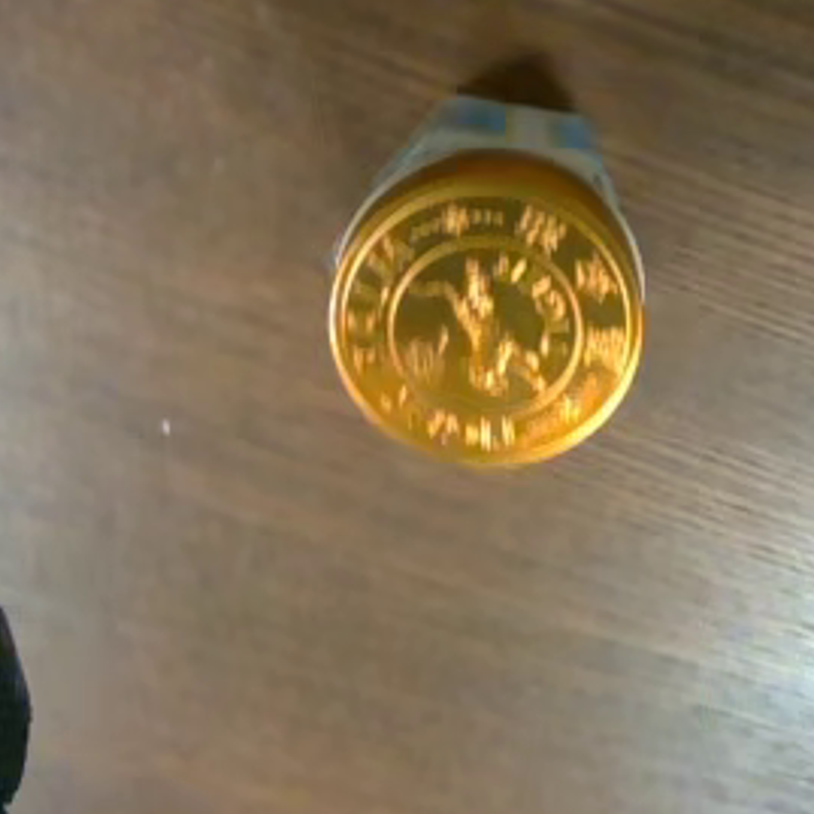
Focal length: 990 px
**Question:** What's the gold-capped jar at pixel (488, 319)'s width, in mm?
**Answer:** Roughly 37 mm.

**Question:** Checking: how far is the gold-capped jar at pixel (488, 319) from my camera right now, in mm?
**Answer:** Roughly 120 mm.

